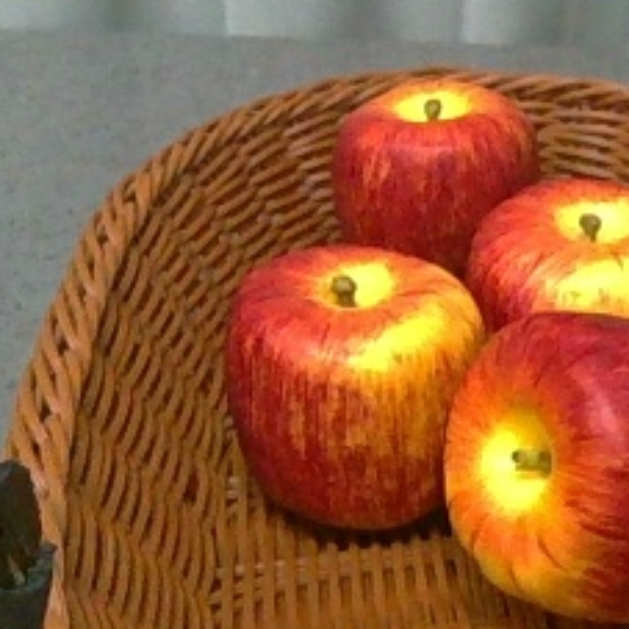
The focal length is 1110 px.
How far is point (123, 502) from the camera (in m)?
0.257
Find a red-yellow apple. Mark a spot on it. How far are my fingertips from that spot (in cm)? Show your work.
Where the fingertips would meet: at (478, 474), depth ≈ 10.2 cm
Red-yellow apple: at (608, 453), depth ≈ 22.2 cm
Forward = object depth - fingertip depth = 22.2 - 10.2 = 12.0 cm
Right of the fingertips ≈ 3.7 cm
Down from the fingertips ≈ 2.1 cm
Distance = sqrt(forward^2 + right^2 + down^2) = sqrt(12.0^2 + 3.7^2 + 2.1^2) = 12.7 cm
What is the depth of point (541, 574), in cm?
23.1
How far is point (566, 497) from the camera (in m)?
0.226
